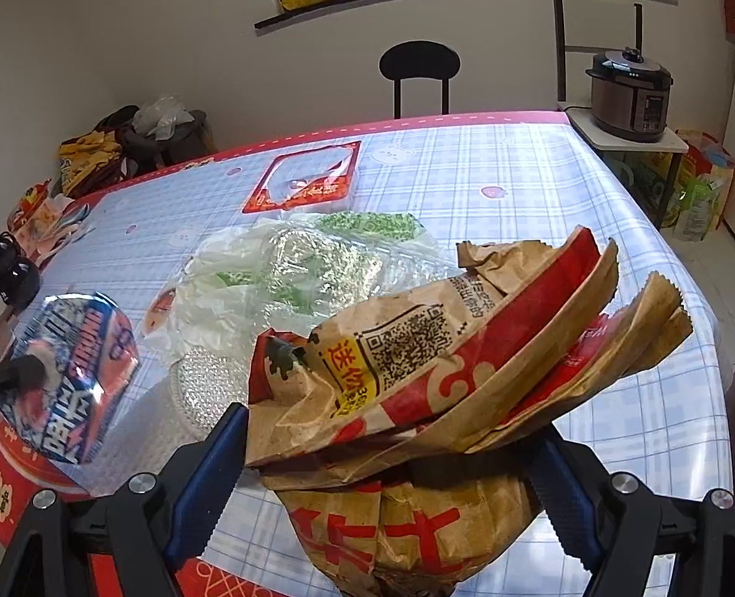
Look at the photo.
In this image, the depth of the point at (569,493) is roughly 0.070 meters.
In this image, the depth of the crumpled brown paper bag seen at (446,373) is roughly 0.078 meters.
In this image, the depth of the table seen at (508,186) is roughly 0.408 meters.
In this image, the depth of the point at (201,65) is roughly 1.200 meters.
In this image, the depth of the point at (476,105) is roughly 1.286 meters.
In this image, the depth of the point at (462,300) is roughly 0.091 meters.
